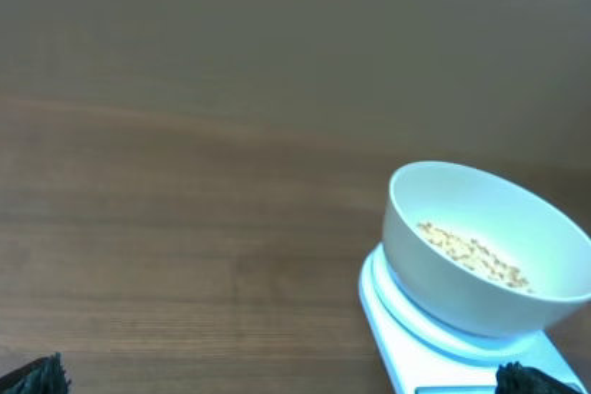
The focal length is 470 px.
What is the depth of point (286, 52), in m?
0.580
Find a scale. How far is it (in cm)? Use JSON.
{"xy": [441, 361], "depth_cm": 33.1}
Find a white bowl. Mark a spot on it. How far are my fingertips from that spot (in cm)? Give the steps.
Where the fingertips would meet: pixel (290, 386), depth ≈ 9.5 cm
White bowl: pixel (447, 194), depth ≈ 42.1 cm
Forward = object depth − fingertip depth = 42.1 − 9.5 = 32.6 cm
Right of the fingertips ≈ 13.9 cm
Down from the fingertips ≈ -5.8 cm
Total distance = √(forward² + right² + down²) = √(32.6² + 13.9² + (-5.8)²) = 35.9 cm
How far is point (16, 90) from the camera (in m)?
0.552
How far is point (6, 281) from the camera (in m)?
0.327
